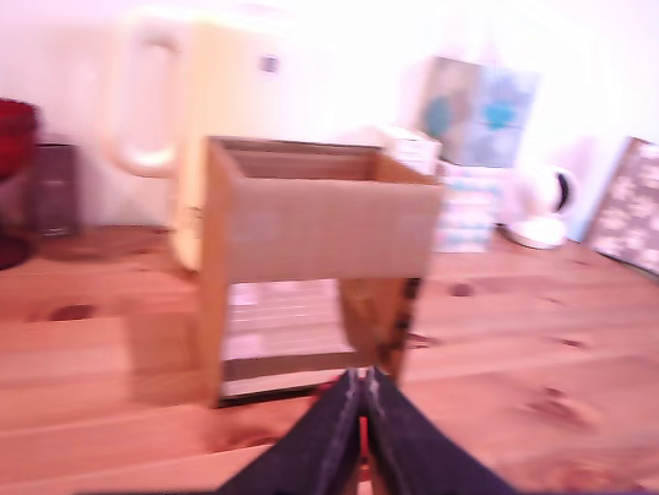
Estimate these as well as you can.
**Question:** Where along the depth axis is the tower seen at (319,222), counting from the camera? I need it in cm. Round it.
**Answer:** It's roughly 36 cm from the lens.

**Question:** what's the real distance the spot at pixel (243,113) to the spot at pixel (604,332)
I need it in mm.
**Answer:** Straight line: 418 mm.

